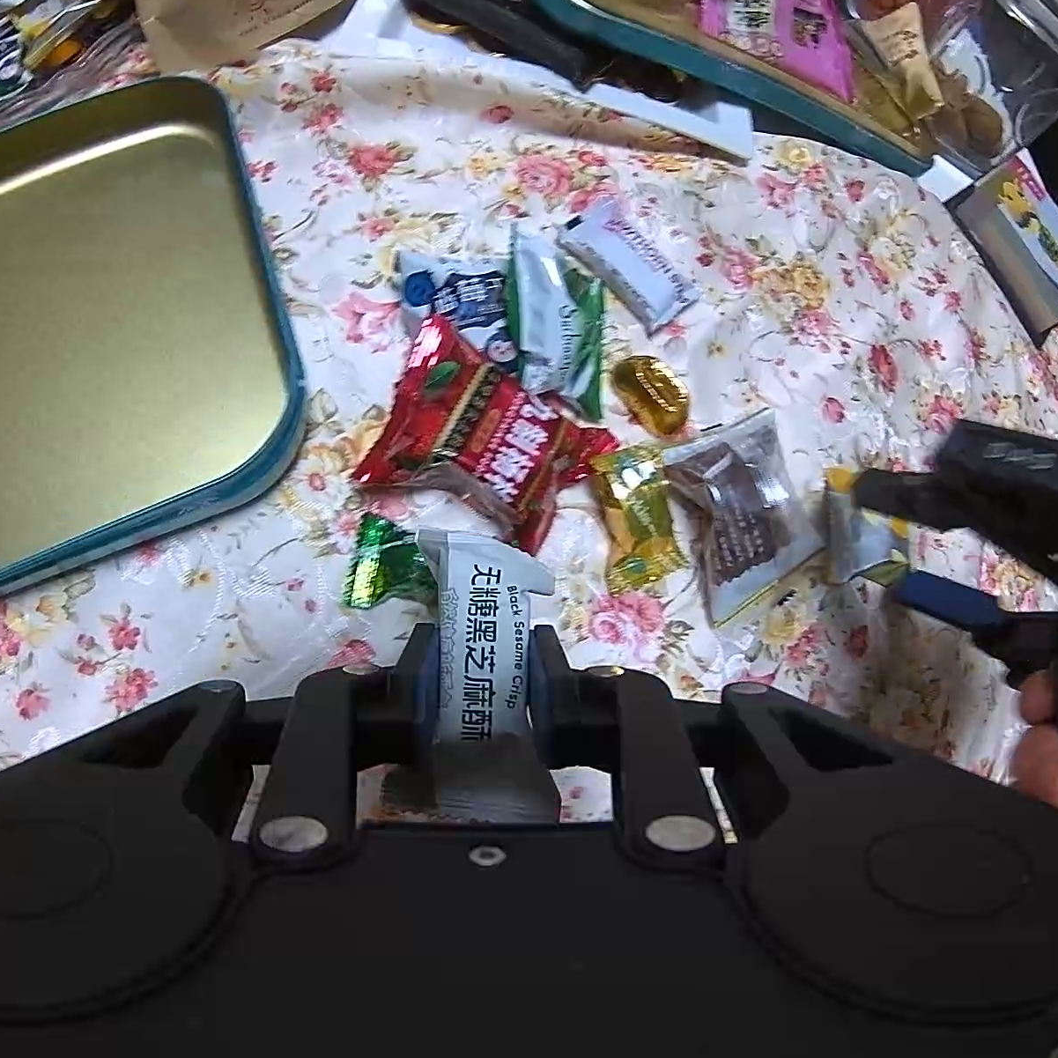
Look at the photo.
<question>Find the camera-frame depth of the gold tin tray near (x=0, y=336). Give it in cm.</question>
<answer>The gold tin tray near (x=0, y=336) sits about 21.7 cm away.</answer>
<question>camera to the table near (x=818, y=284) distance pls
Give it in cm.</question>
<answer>The table near (x=818, y=284) sits about 30.2 cm away.</answer>
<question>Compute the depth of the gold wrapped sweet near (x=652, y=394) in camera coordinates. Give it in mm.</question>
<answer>252 mm.</answer>
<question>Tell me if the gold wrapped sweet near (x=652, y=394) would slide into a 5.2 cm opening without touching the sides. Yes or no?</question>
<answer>Yes.</answer>
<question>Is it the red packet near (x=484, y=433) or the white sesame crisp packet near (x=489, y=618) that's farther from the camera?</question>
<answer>That would be the red packet.</answer>
